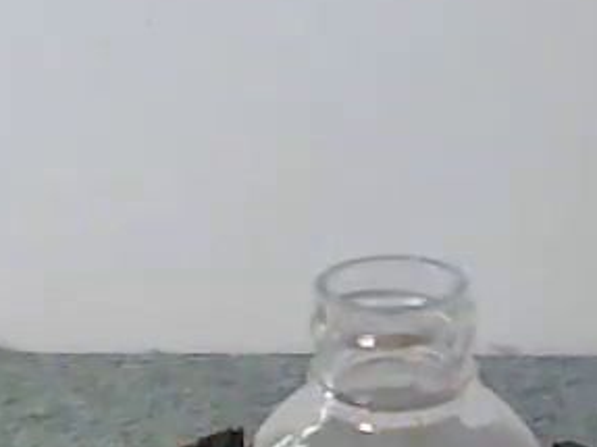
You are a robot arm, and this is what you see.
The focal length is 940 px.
What's the depth of pixel <109, 238> in this frame? Roughly is fine.
Answer: 0.53 m from the camera.
Pixel <500, 111> is how far from the camera? Roughly is fine.
Answer: 0.45 m or so.
What distance is pixel <481, 217> from the camera at? Roughly is fine.
Answer: 0.48 m or so.
distance from camera to pixel <171, 240>? Roughly is fine.
Answer: It's 0.52 m away.
I need the actual distance from pixel <109, 238> to pixel <560, 200>, not the on-screen one. Roughly is fine.
Answer: It's about 0.25 m.
Less than 0.89 m from the camera: is that where pixel <294, 217> is? (Y/N)
Answer: Y
